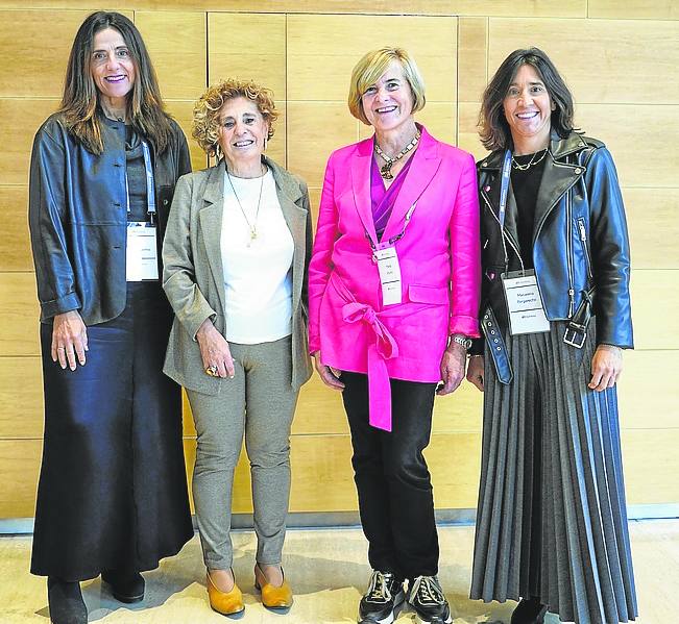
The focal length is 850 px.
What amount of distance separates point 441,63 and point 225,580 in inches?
82.7

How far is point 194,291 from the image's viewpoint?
102 inches

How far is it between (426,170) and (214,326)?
2.61ft

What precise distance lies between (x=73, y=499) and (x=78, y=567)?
213 mm

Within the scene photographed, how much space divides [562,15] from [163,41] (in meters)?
1.57

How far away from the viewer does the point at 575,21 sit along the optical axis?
3.36m

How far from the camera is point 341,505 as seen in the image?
353 centimetres

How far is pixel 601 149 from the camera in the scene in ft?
7.79

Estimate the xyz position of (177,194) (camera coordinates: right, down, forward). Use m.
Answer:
(-0.50, -0.36, 2.62)

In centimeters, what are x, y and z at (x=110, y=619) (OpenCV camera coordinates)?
(-74, 99, 272)

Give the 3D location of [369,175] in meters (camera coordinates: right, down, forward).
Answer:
(0.09, -0.41, 2.53)

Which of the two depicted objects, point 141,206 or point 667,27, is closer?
point 141,206

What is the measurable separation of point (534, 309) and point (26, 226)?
2.03 meters

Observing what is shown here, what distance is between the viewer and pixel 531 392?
246 centimetres

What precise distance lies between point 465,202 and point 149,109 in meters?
1.02

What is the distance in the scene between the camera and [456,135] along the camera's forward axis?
3.39m

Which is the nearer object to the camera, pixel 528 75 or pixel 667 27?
pixel 528 75

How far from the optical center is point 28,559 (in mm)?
3197

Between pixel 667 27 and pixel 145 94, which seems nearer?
pixel 145 94

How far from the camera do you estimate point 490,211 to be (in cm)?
247

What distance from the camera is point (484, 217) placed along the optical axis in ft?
8.22
